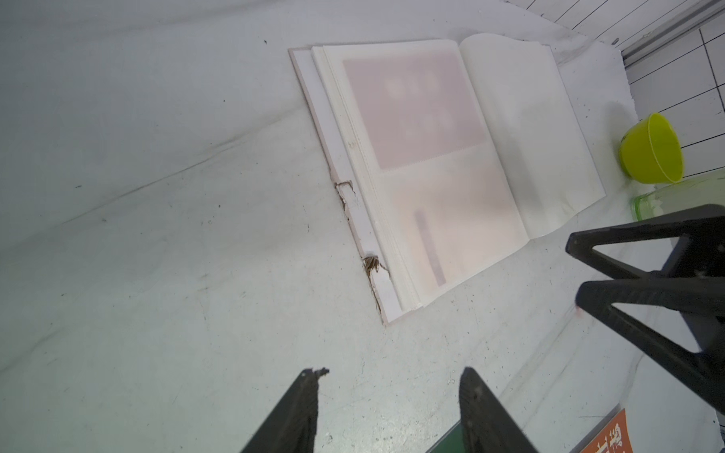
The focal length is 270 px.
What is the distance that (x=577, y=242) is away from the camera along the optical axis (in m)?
0.173

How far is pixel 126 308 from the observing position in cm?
17.1

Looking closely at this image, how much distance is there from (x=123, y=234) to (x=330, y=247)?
0.429 ft

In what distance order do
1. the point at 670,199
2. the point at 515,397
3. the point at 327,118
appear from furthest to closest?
the point at 670,199 → the point at 515,397 → the point at 327,118

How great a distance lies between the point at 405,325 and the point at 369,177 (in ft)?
0.419

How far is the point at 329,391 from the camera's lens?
0.205 m

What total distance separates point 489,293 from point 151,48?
348mm

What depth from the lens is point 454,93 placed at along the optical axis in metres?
0.299

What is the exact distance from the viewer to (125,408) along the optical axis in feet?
0.535

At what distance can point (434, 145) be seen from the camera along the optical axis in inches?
10.90

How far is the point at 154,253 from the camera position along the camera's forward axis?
0.181m

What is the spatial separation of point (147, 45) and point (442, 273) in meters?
0.281

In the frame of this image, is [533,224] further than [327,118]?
Yes

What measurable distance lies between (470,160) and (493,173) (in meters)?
0.034

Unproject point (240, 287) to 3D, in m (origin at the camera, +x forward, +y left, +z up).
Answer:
(0.195, 0.085, -0.040)

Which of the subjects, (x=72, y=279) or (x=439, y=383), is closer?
(x=72, y=279)

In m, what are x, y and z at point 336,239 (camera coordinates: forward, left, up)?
(0.227, 0.020, -0.011)

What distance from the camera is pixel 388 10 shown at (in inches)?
11.54

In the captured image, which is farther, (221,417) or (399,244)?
(399,244)

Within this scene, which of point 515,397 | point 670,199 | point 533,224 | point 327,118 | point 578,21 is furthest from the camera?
point 578,21

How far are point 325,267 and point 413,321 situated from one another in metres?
0.094

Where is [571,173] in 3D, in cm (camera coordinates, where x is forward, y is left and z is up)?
(35.9, -29.4, 7.0)

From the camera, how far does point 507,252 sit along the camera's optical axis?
28.3 cm
